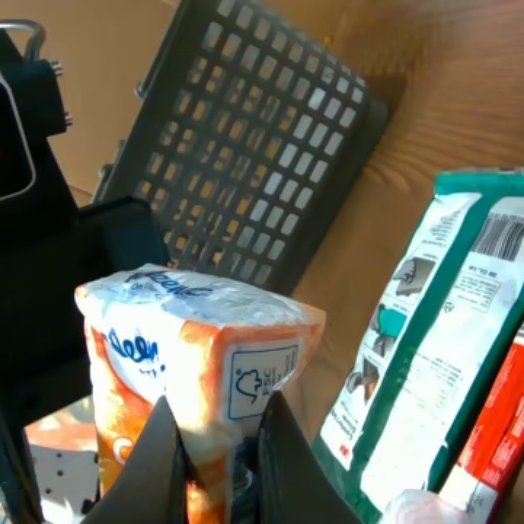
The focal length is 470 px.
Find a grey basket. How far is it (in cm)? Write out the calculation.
Pixel: (258, 128)
Edge pixels: (138, 89), (340, 203)
Size in pixels = sqrt((340 - 138)^2 + (203 - 89)^2) = 232 px
Physical size: about 27.6 cm
Depth = focal length * physical size / size in pixels = 470 * 27.6 / 232 = 55.9 cm
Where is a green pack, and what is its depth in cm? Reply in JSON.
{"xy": [456, 297], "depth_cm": 33.5}
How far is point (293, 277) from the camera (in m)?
0.616
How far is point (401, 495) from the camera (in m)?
0.260
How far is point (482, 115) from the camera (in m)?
0.413
